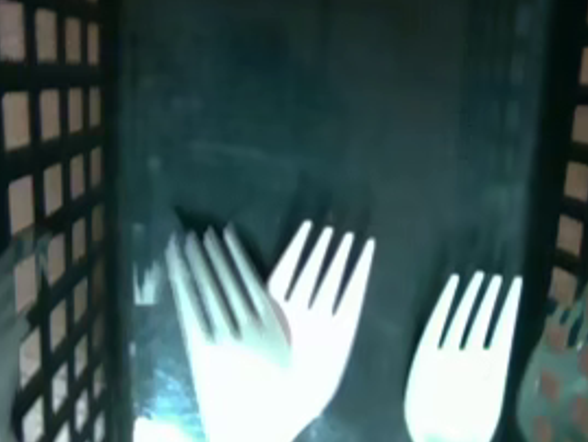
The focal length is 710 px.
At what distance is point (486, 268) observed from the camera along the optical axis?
0.18 metres

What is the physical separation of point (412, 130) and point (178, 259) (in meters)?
0.06

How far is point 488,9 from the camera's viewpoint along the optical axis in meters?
0.17

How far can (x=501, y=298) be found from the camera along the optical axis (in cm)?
17.9

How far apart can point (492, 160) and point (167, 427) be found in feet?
0.35

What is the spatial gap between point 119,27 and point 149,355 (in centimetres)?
7.9

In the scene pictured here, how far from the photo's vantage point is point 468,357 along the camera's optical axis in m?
0.18

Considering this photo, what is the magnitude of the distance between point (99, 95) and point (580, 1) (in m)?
0.11

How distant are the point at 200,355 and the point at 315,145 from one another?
0.06 metres

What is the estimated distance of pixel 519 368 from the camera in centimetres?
18.2

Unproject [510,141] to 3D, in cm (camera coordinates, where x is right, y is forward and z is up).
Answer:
(5.1, 17.3, 1.9)

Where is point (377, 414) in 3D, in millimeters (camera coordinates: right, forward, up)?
(22, 186, -51)

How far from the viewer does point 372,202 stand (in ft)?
0.56

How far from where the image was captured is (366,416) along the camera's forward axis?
186 millimetres

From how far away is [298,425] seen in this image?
0.18 meters

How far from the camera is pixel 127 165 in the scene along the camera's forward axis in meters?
0.17

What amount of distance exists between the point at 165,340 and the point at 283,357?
3.0 centimetres

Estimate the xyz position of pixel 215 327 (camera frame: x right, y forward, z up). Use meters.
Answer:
(-0.019, 0.174, -0.026)
